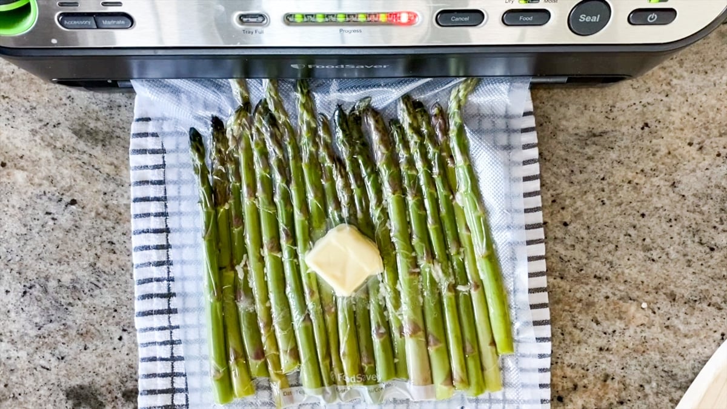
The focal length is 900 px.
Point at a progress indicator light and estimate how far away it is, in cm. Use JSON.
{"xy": [353, 19], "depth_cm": 50.1}
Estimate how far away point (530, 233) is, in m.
0.606
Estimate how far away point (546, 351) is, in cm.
60.2
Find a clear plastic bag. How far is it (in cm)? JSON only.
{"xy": [384, 99], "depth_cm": 60.6}
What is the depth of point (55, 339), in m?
0.601
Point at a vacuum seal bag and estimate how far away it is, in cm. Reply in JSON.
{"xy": [297, 206], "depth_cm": 59.6}
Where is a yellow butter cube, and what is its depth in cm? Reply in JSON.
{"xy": [345, 259], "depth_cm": 58.4}
